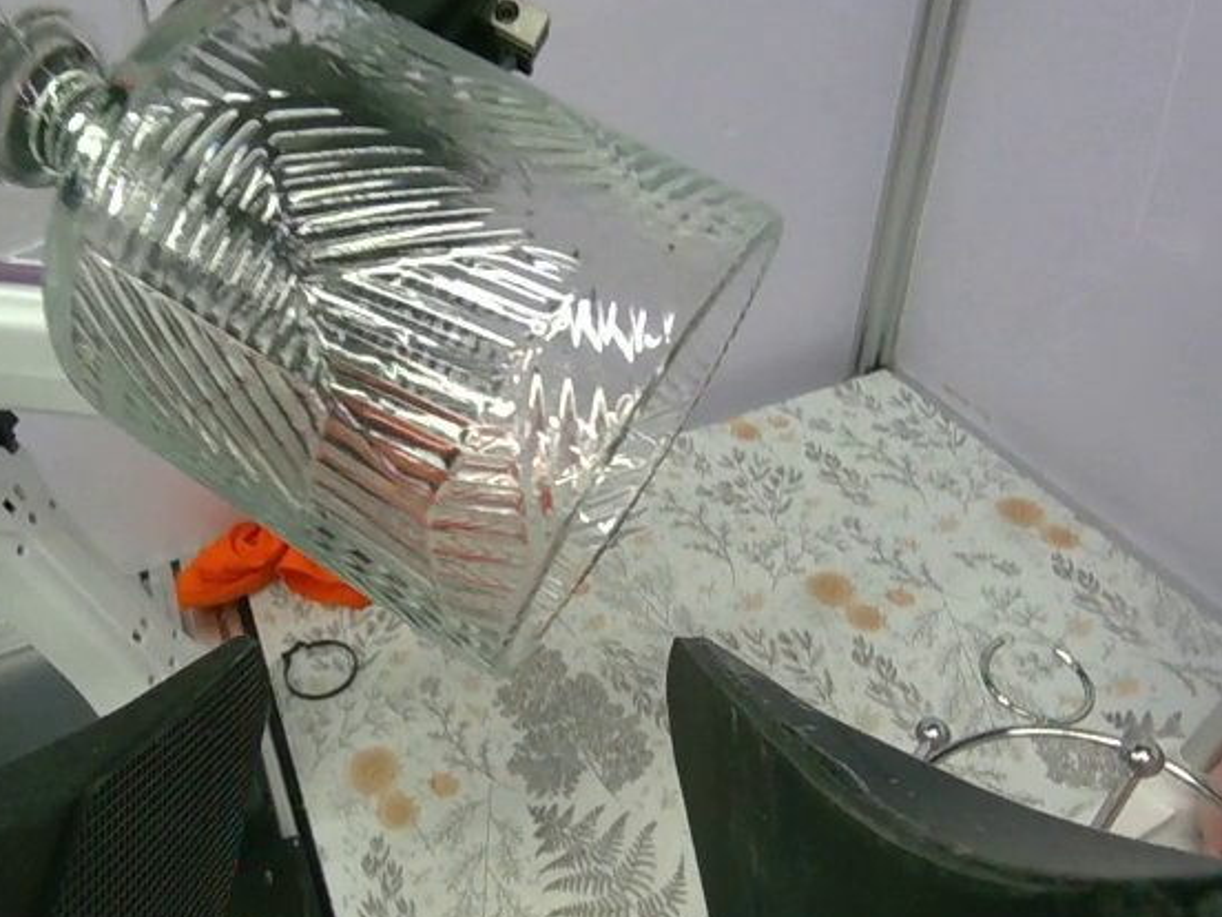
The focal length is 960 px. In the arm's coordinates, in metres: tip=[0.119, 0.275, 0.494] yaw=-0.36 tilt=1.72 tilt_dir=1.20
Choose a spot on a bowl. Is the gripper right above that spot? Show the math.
Bowl: at (386, 324)
Going straight down, the gripper lands at: (466, 651)
Offset right in the image ≈ -0.002 m
Offset up in the image ≈ -0.010 m (measured parallel to the ground, though from here the point appears above the landing spot)
Image right, in the arm's axes = (cos(yaw), sin(yaw)) = (cos(-0.36), sin(-0.36)) = (0.936, -0.352)
Image up, in the arm's axes = (-sin(yaw), cos(yaw)) = (0.352, 0.936)
Move = offset right × image right + offset up × image up = -0.002 × (0.936, -0.352) + (-0.010) × (0.352, 0.936) = (-0.005, -0.009) m
New position = tip + move = (0.119, 0.275) + (-0.005, -0.009) = (0.114, 0.266) m
Length of the move = √((-0.005)² + (-0.009)²) = 0.010 m
Lined up (within 0.02 m)? 0.010 < 0.02, so yes
